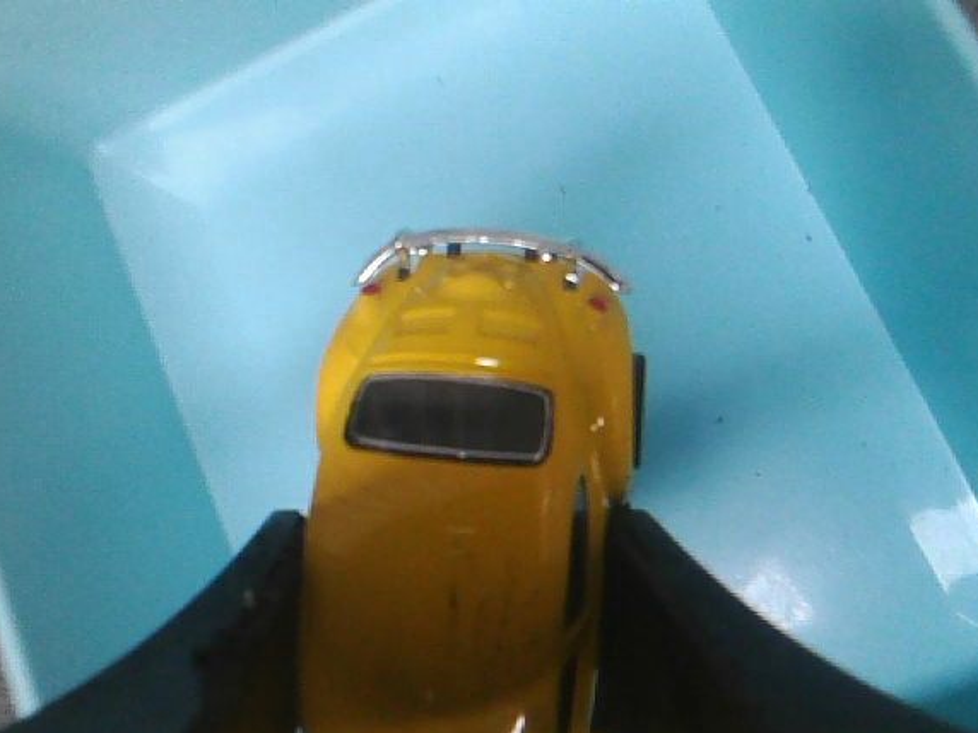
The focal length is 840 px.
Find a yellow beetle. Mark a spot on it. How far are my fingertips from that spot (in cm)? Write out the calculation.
Where the fingertips would meet: at (454, 615), depth ≈ 11.6 cm
Yellow beetle: at (457, 564), depth ≈ 9.4 cm
Forward = object depth - fingertip depth = 9.4 - 11.6 = -2.2 cm
Right of the fingertips ≈ 0.0 cm
Down from the fingertips ≈ -1.2 cm
Distance = √(forward² + right² + down²) = √((-2.2)² + 0.0² + (-1.2)²) = 2.5 cm
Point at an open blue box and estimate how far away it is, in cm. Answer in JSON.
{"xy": [797, 342], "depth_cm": 25.9}
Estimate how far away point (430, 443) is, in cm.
9.7
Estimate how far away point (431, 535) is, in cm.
9.5
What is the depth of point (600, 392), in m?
0.109
